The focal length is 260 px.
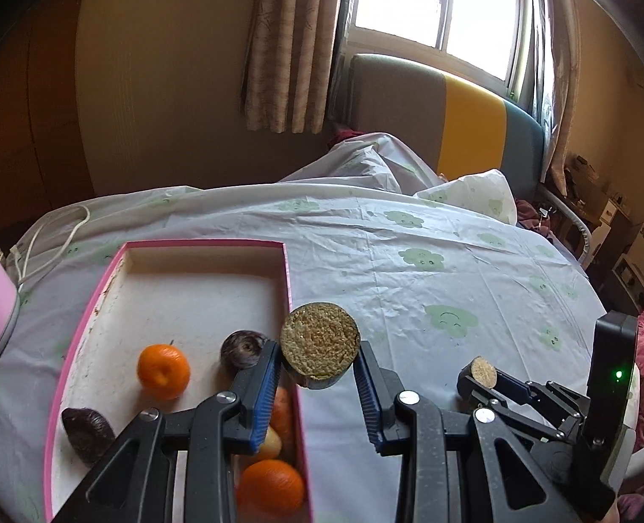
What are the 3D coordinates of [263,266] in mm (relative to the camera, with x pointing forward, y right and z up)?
(268, -61, -5)

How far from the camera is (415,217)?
0.408 meters

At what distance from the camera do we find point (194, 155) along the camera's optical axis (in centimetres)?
109.7

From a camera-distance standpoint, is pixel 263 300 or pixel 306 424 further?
pixel 263 300

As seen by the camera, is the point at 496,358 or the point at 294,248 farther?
the point at 294,248

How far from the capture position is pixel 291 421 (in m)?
0.145

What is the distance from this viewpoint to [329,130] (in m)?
1.021

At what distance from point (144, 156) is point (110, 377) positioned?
1356mm

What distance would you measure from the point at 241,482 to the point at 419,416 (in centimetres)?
11.1

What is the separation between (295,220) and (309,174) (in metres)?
0.393

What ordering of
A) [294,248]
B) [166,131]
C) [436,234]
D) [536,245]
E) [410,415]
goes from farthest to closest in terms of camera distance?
1. [166,131]
2. [536,245]
3. [436,234]
4. [294,248]
5. [410,415]

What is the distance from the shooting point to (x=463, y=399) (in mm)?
173

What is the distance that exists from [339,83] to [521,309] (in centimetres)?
104.7

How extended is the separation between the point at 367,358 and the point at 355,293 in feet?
0.549

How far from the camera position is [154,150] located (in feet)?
3.439

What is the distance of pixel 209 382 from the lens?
0.554 feet

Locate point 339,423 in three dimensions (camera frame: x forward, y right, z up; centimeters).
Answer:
(16.3, 1.3, -11.8)

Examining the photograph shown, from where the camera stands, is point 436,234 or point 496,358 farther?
point 436,234

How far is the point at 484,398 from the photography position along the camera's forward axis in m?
0.151

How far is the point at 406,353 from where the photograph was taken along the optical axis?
8.60 inches

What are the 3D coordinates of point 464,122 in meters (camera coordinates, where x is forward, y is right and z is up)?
(0.887, 0.616, 0.610)

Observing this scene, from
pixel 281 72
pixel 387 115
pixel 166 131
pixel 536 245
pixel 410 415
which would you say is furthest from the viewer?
pixel 166 131

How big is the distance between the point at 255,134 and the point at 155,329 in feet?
3.571
